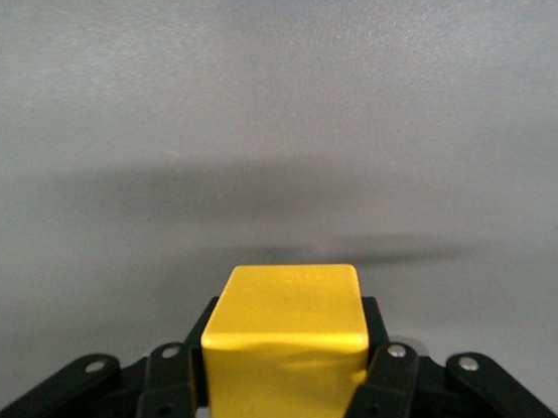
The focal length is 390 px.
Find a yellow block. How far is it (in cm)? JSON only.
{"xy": [284, 339], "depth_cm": 11.6}
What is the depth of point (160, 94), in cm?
20.4
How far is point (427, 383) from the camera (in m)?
0.11
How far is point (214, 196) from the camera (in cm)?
21.7
